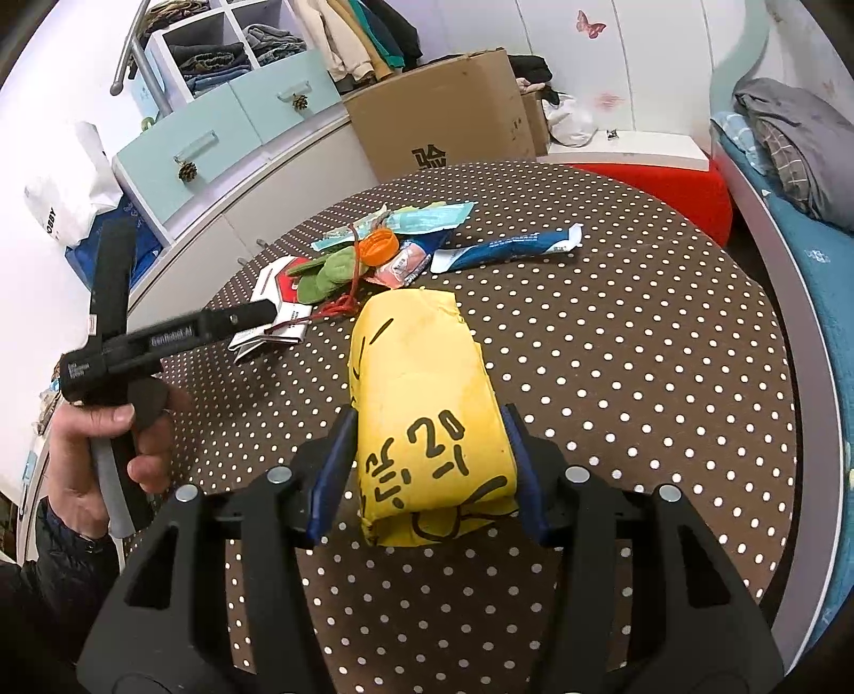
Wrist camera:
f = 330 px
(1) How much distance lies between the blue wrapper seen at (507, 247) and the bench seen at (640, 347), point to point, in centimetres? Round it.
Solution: 11 centimetres
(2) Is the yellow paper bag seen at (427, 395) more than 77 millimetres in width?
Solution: Nope
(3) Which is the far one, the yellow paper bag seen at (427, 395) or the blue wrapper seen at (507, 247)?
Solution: The blue wrapper
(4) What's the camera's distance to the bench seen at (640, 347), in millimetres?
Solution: 139 millimetres
